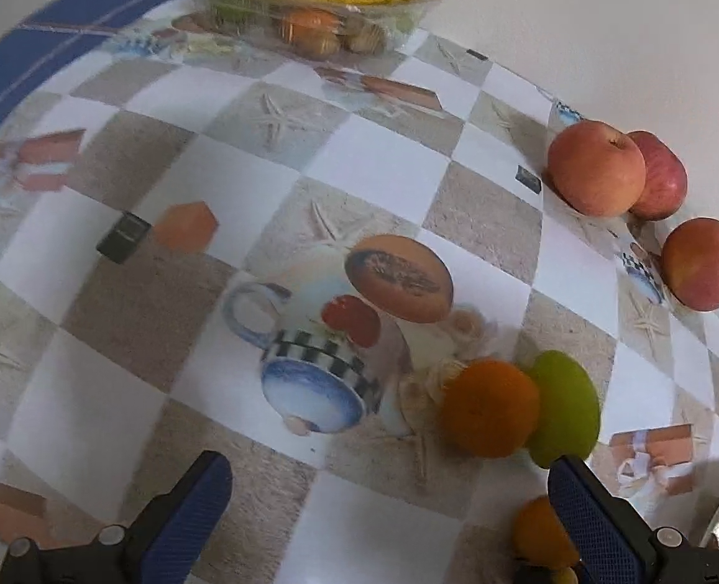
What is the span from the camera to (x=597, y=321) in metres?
0.191

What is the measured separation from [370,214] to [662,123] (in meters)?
0.333

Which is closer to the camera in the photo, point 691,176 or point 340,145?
point 340,145

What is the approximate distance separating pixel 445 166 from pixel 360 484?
0.177 meters

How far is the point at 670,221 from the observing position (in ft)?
0.940

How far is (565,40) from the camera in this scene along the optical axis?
0.259m

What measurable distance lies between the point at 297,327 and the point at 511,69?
1.086 ft

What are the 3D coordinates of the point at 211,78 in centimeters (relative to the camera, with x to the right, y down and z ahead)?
(-9.9, -14.5, 21.3)

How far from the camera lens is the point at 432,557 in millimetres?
126

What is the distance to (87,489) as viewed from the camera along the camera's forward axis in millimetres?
108

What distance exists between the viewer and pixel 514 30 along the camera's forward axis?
0.276 meters

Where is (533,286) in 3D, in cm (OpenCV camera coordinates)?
(9.3, -0.5, 19.0)

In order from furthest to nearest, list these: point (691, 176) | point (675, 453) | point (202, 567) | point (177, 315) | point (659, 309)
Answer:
point (691, 176) > point (659, 309) > point (675, 453) > point (177, 315) > point (202, 567)

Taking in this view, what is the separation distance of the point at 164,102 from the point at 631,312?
12.80 inches

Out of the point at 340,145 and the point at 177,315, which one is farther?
the point at 340,145

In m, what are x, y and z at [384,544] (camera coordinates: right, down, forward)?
(0.009, 0.098, 0.126)

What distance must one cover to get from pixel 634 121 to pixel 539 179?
0.594 ft

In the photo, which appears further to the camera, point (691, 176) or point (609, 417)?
point (691, 176)

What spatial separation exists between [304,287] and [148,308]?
0.229 feet

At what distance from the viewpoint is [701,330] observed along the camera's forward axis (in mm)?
228

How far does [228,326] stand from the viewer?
151 millimetres

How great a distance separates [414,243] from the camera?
0.185 metres

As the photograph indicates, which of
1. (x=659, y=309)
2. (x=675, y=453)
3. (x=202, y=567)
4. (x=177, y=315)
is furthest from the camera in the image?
(x=659, y=309)
